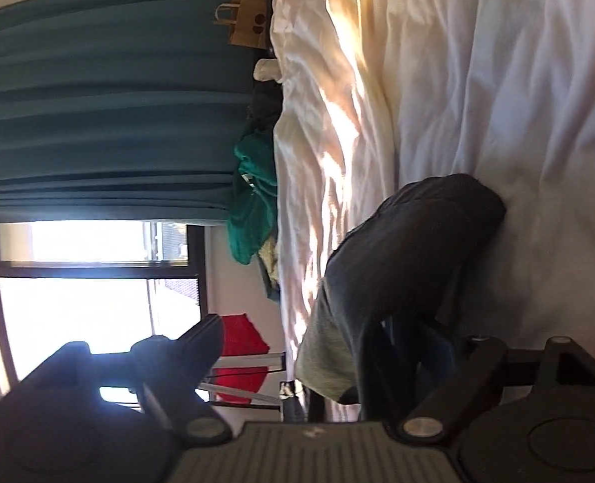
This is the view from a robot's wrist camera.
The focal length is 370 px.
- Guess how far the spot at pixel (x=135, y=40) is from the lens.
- 1573 millimetres.
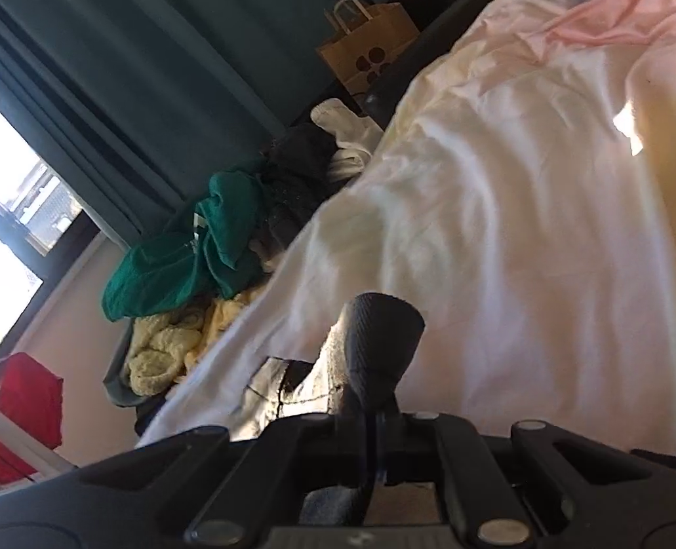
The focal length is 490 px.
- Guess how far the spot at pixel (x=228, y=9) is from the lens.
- 1433 millimetres.
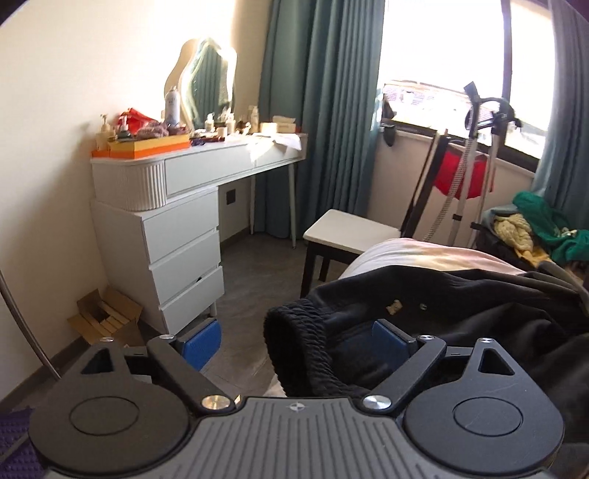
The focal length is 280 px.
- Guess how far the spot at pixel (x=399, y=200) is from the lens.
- 1645 millimetres.
